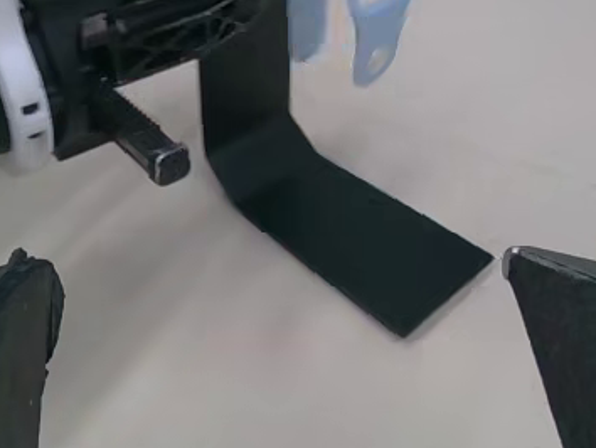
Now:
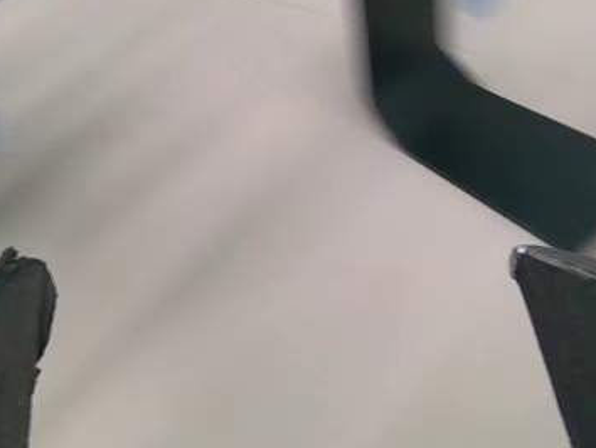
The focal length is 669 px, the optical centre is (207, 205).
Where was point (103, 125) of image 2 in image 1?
[12, 206]
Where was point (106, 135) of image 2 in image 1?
[16, 218]
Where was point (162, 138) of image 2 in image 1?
[83, 226]
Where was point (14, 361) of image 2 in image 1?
on the gripper
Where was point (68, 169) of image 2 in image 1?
out of view
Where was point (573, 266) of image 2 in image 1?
on the gripper
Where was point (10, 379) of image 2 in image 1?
on the gripper
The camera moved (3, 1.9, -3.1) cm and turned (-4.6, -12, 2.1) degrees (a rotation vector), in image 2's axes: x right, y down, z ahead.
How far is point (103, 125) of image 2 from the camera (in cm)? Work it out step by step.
Match in image 1: (12, 206)
Lens distortion: small
Without the rotation = (12, 206) rotated by (4.6, 12, -2.1) degrees = (156, 157)
Shift in x = 156 - 103 = 53 px
Pixels from centre = 156 - 207 = -51 px
Depth = (focal length * move right - pixels from centre * move ahead) / shift = (669 * 3 - (-51) * (-3.1)) / 53 = (2007 - 158.1) / 53 = 1848.9 / 53 = 34.9 cm
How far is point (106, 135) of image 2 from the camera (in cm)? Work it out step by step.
Match in image 1: (16, 218)
Lens distortion: small
Without the rotation = (16, 218) rotated by (4.6, 12, -2.1) degrees = (160, 169)
Shift in x = 160 - 106 = 54 px
Pixels from centre = 160 - 207 = -47 px
Depth = (focal length * move right - pixels from centre * move ahead) / shift = (669 * 3 - (-47) * (-3.1)) / 54 = (2007 - 145.7) / 54 = 1861.3 / 54 = 34.5 cm
